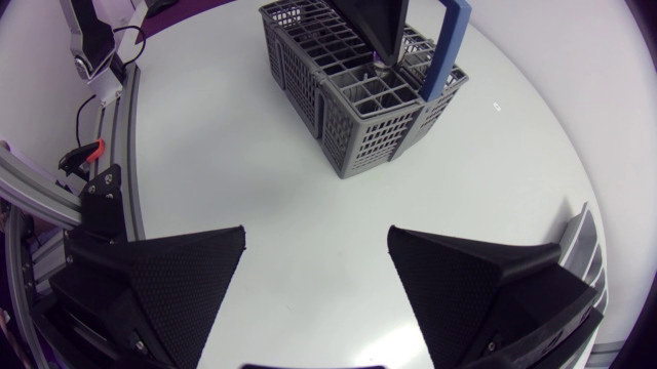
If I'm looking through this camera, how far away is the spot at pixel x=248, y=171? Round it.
Measured from the camera, the spot at pixel x=248, y=171 is 27 centimeters away.
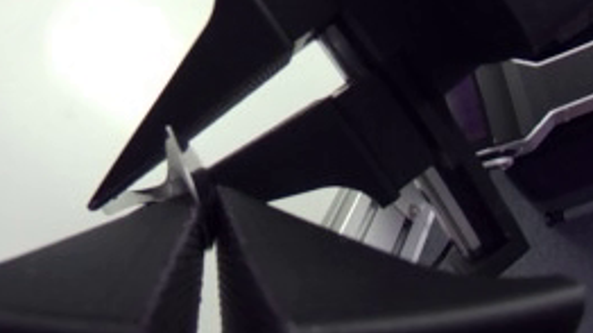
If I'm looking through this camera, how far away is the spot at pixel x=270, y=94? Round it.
Measured from the camera, the spot at pixel x=270, y=94 is 46 centimeters away.
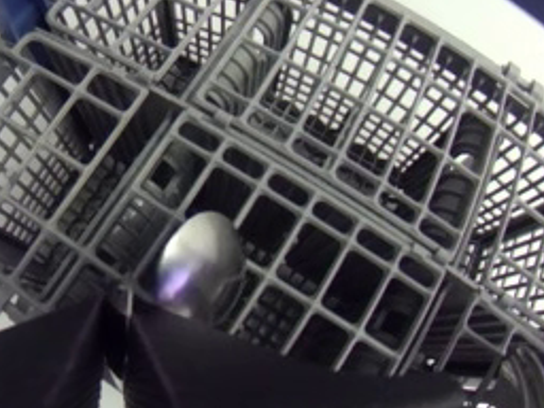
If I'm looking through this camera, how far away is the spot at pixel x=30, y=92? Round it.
Measured from the camera, the spot at pixel x=30, y=92 is 14 centimeters away.
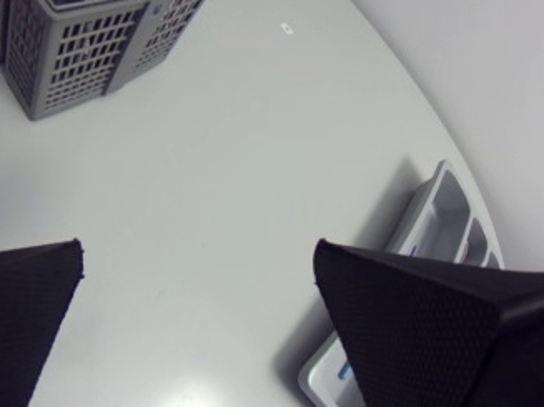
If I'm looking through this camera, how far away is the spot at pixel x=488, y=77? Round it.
Measured from the camera, the spot at pixel x=488, y=77 is 59 centimeters away.
